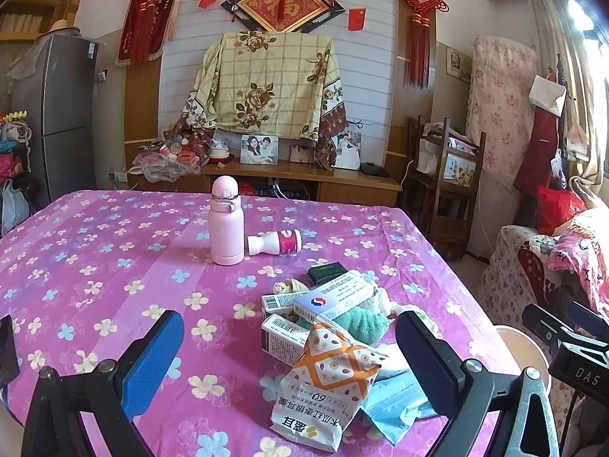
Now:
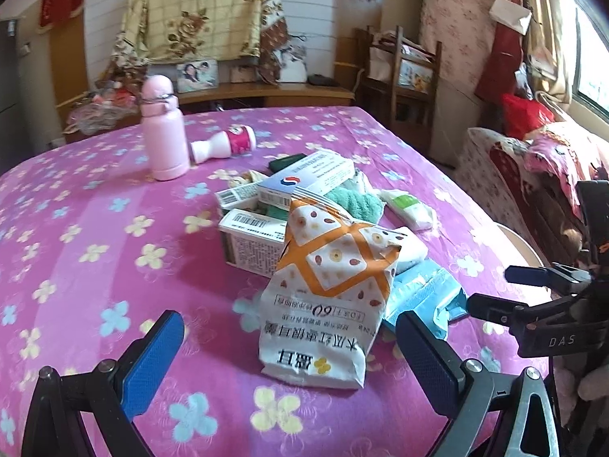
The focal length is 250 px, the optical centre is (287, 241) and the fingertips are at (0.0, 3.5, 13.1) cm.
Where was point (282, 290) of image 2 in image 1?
[295, 380]
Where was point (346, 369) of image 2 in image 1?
[327, 437]
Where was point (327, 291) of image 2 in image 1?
[324, 386]
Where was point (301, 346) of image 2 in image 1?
[300, 416]
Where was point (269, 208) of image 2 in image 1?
[299, 317]
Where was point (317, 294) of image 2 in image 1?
[317, 386]
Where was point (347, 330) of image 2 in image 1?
[333, 412]
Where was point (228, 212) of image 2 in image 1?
[269, 315]
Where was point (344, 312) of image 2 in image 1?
[333, 400]
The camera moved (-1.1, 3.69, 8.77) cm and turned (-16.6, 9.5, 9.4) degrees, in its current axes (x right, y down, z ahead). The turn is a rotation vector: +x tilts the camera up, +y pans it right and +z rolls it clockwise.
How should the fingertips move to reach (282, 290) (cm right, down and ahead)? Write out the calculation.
Match in image 1: (295, 380)
Lens distortion: too large to triangulate
Depth by eye ≈ 15.5 cm
Right of the camera = (x − centre x) × depth / focal length = (282 − 287) × 15.5 / 250 = -0.3 cm
Down from the camera = (y − centre y) × depth / focal length = (290 − 241) × 15.5 / 250 = 3.0 cm
Offset = (right, down, depth) − fingertips = (-0.3, 3.0, 15.5) − (0.0, 3.5, 13.1) = (-0.3, -0.5, 2.4) cm
Between the fingers? no
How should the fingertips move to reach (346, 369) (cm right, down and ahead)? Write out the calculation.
Match in image 1: (327, 437)
Lens distortion: too large to triangulate
Depth by eye ≈ 15.3 cm
Right of the camera ≈ 4.1 cm
Down from the camera ≈ 8.8 cm
Offset = (right, down, depth) − fingertips = (4.1, 8.8, 15.3) − (0.0, 3.5, 13.1) = (4.1, 5.3, 2.2) cm
Between the fingers? no
